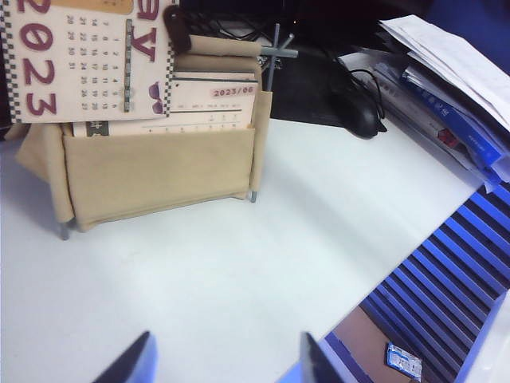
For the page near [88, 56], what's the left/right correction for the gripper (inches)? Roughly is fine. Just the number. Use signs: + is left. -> +4
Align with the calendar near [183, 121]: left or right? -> left
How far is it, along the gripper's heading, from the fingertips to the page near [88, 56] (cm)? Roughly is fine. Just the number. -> 19
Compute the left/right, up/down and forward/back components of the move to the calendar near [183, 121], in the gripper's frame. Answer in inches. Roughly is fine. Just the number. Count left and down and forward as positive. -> [+2, +1, +10]
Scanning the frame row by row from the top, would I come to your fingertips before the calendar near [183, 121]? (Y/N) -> N
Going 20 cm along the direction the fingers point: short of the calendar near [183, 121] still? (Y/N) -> Y
